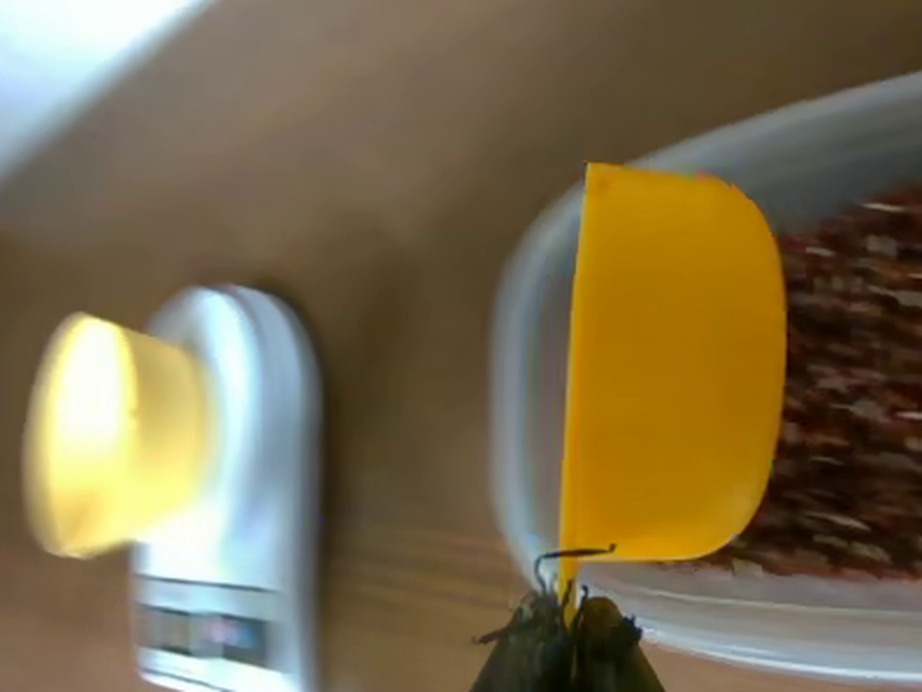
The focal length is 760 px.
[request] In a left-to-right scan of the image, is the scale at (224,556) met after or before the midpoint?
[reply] before
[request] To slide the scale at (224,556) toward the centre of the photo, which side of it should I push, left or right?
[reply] left
